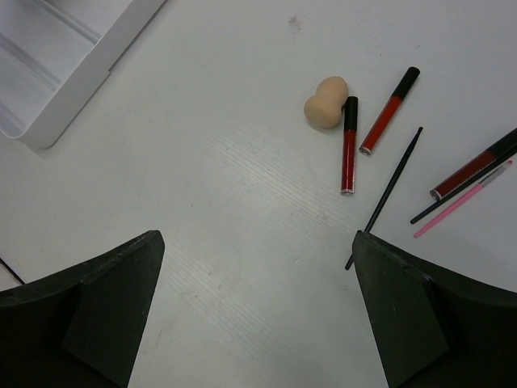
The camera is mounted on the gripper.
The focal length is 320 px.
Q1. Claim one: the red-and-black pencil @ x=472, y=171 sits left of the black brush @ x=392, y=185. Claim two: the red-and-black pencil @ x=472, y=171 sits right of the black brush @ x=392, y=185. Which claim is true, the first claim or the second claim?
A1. the second claim

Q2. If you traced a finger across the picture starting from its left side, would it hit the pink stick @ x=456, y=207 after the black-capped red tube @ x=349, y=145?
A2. yes

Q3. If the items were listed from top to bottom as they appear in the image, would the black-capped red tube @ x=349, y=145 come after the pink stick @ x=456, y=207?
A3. no

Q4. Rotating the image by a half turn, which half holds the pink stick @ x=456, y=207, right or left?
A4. left

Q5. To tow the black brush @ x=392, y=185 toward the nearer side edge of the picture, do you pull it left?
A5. no

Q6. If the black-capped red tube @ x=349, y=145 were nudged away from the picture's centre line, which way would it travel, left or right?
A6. right

